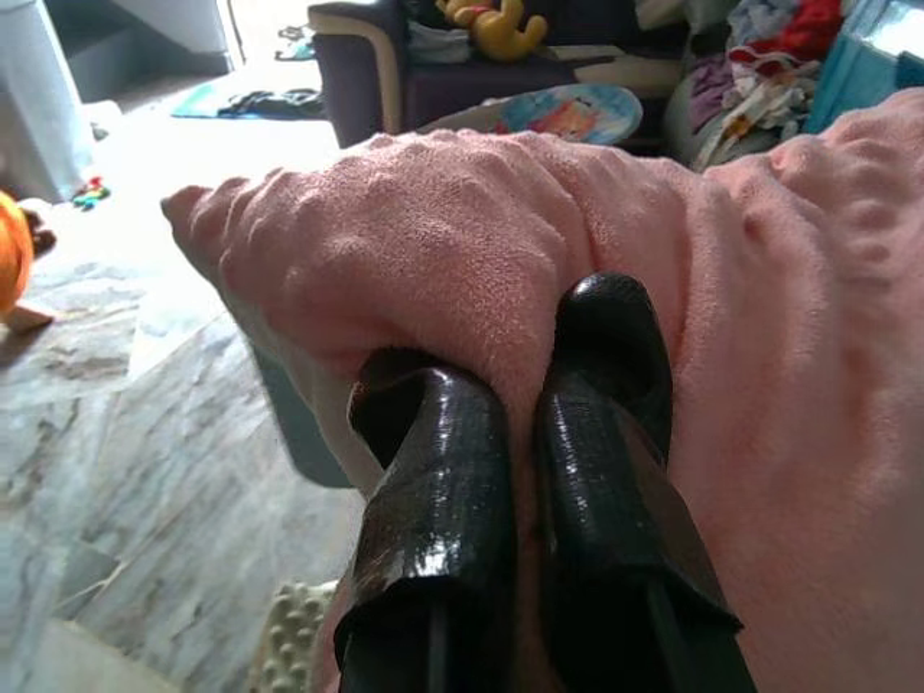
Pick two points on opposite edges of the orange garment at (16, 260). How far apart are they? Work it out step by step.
Actual size ≈ 20.1 cm
Opposite edges: (16, 204), (16, 301)
Size in the image = 301 - 204 = 97 px
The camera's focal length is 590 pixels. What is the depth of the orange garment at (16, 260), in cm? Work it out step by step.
Depth = focal length · actual size / size in the image = 590 · 20.1 / 97 = 122.3 cm
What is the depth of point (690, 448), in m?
0.096
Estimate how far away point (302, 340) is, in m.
0.104
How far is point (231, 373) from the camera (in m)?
1.227
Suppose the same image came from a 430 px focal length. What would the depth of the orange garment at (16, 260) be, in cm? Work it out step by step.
Depth = focal length · actual size / size in the image = 430 · 20.1 / 97 = 89.1 cm
